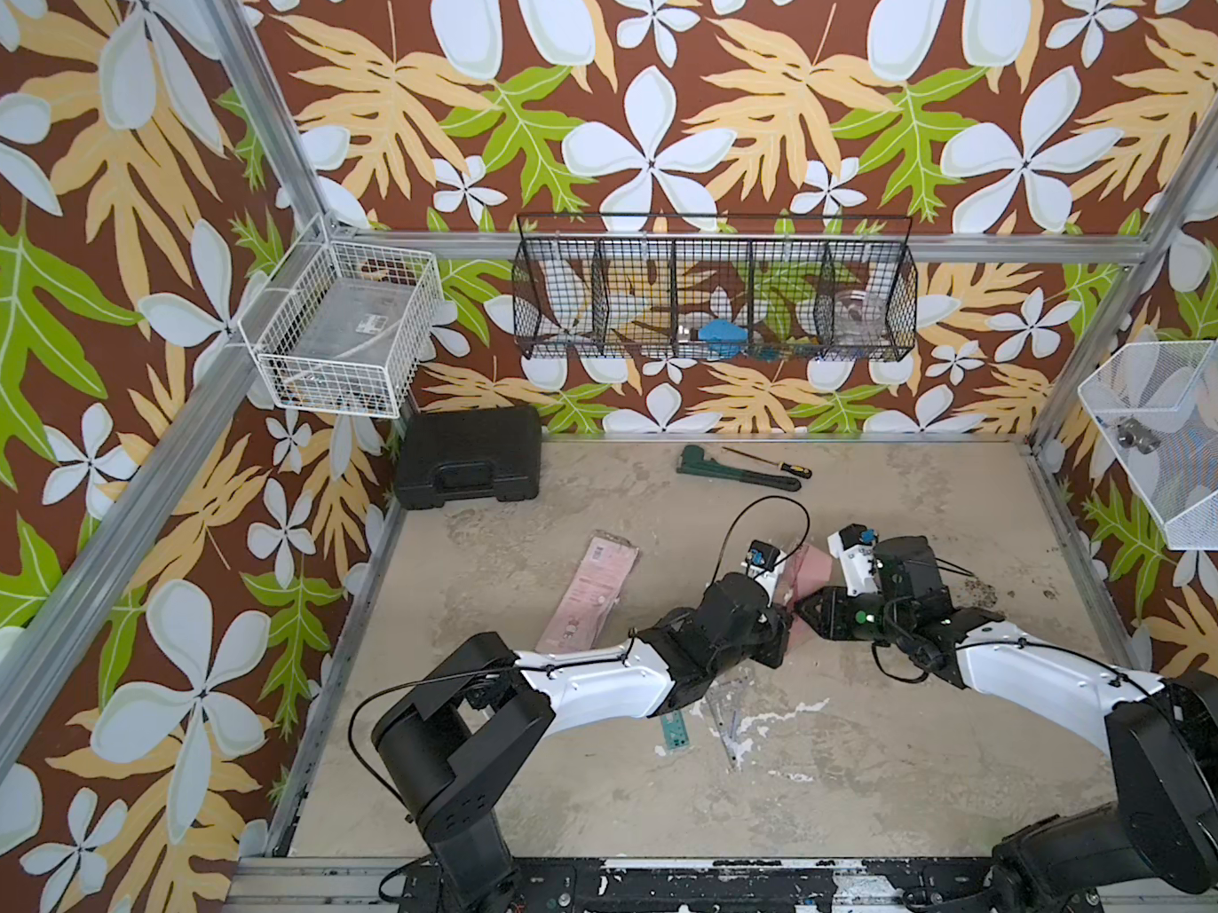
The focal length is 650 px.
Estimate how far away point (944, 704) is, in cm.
90.2
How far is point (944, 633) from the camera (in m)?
0.681
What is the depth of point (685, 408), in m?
1.231
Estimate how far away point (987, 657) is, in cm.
61.0
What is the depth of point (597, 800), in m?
0.832
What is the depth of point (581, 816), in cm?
82.1
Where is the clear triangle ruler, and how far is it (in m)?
(726, 702), 0.910 m
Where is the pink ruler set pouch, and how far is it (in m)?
(582, 613), 0.985 m
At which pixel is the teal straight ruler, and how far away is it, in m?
(676, 728), 0.889 m
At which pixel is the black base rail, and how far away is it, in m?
(545, 899), 0.755 m
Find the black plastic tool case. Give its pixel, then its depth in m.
(484, 453), 1.188 m
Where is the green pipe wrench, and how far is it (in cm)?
(695, 460), 117.9 cm
